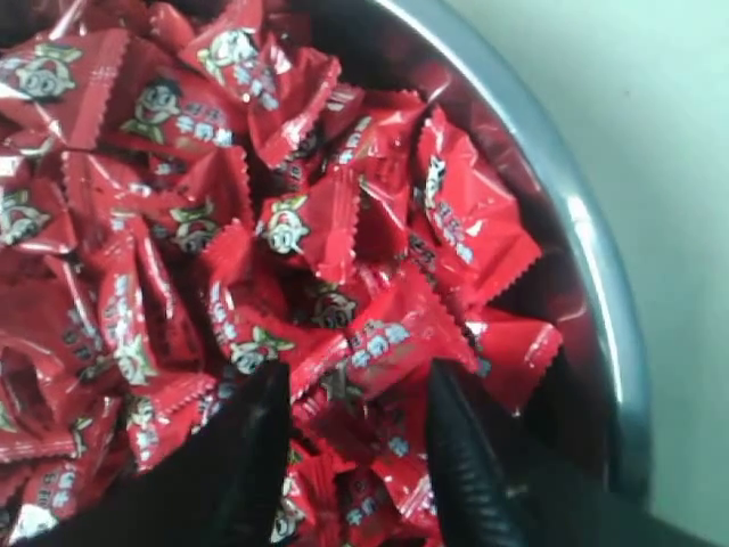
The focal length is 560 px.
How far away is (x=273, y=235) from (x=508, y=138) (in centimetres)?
5.7

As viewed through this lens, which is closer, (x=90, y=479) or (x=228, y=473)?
(x=228, y=473)

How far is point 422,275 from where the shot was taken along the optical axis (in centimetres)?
13.4

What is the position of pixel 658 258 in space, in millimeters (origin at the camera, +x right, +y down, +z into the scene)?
(75, 2, 144)

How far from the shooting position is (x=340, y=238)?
12.7cm

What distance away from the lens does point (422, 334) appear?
125 millimetres

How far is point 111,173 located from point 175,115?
2.1 centimetres

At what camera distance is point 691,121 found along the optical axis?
0.467 feet

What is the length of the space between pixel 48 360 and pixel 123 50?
7.6 cm

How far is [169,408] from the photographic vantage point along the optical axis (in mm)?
139

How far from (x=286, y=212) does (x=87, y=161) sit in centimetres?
4.9

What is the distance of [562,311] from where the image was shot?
12.3 centimetres

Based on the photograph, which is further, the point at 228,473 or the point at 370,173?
the point at 370,173

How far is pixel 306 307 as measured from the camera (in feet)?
0.464

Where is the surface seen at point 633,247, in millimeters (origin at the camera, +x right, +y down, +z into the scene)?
(69, 0, 145)

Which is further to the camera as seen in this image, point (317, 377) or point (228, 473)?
point (317, 377)

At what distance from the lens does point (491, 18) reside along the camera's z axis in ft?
0.497

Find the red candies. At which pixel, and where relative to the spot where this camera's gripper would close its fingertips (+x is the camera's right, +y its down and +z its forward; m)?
[297, 222], offset (-0.014, -0.038, 0.009)
